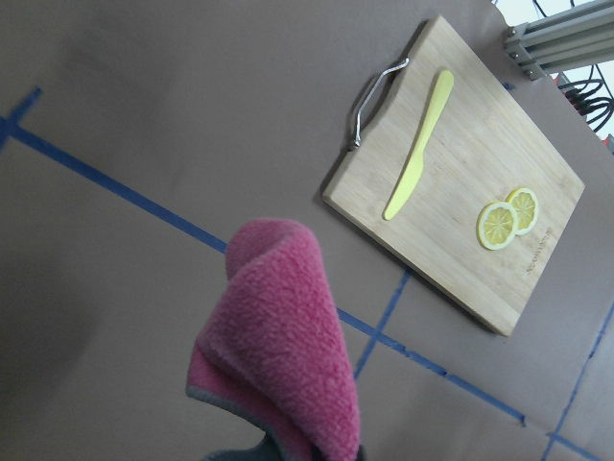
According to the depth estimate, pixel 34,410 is 361 millimeters from the camera.
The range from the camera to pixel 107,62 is 358 millimeters.
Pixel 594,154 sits 641 millimeters from the camera.
